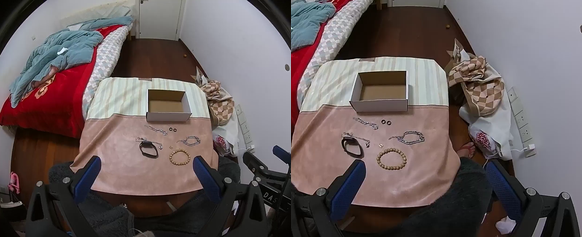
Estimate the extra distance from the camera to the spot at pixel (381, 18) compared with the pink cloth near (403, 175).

114.1 centimeters.

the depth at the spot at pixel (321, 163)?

32.7 centimeters.

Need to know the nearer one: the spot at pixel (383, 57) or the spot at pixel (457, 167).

The spot at pixel (457, 167).

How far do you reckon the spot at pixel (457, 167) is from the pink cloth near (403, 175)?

17.3 centimeters.

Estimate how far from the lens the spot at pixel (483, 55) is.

114.4 centimeters.

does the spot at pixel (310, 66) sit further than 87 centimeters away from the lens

No.

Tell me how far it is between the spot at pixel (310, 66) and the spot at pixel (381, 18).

156.0 centimeters.

